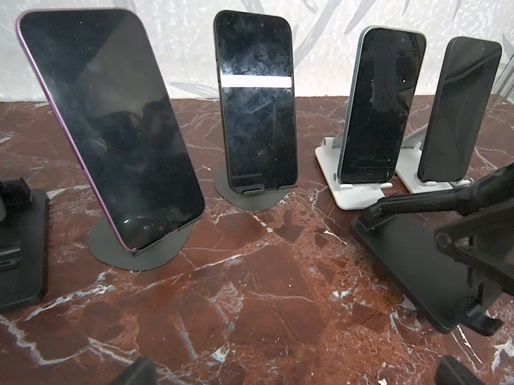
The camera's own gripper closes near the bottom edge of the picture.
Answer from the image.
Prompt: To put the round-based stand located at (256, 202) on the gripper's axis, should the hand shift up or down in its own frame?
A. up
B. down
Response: B

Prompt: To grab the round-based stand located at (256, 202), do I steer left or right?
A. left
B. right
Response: A

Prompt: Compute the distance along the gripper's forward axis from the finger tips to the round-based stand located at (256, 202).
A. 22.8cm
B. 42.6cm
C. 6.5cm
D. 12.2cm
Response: A

